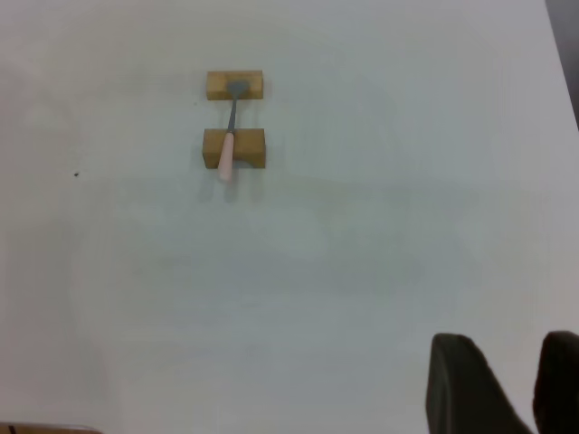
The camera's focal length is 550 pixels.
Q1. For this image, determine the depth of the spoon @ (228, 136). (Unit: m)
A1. 0.536 m, roughly.

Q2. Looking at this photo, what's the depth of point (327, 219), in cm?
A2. Its depth is about 52.5 cm.

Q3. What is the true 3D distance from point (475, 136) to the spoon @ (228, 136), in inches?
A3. 9.9 in

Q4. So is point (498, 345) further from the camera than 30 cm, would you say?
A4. Yep

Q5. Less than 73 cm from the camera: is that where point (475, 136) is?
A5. Yep

